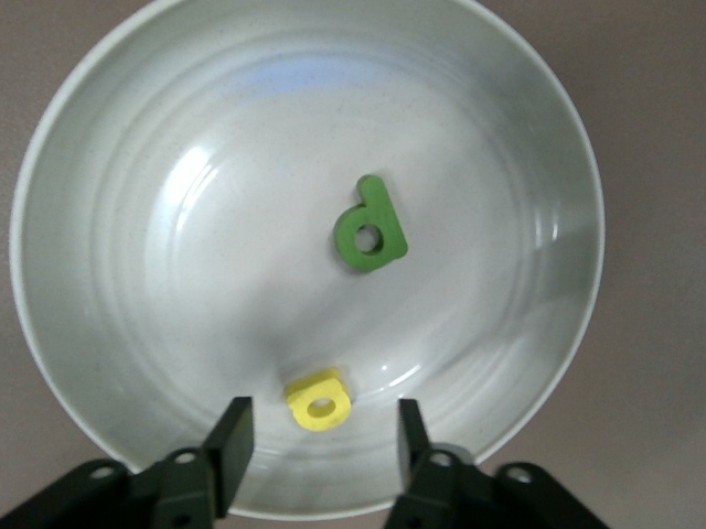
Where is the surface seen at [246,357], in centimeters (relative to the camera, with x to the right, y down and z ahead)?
(-4.4, 3.7, 17.1)

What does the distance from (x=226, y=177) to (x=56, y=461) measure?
14.5cm

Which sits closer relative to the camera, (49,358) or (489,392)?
(49,358)

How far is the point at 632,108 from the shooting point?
16.6 centimetres

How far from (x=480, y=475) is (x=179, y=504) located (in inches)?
2.95

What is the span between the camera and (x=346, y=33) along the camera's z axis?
0.131 m

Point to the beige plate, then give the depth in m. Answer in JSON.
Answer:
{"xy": [99, 363], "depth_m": 0.151}

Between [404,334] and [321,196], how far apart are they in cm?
6.7

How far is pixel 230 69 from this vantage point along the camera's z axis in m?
0.133

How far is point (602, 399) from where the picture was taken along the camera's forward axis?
21.4 cm

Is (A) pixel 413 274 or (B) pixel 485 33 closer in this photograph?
(B) pixel 485 33

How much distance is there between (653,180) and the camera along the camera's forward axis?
178 mm

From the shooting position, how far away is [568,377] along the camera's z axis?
0.675 feet

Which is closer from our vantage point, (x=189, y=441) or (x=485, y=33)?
(x=485, y=33)

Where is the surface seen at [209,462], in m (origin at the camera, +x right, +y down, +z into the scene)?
(-0.040, 0.054, 0.116)

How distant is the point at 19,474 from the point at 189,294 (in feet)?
0.377

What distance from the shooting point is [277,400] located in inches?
7.08

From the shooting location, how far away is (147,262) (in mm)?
152
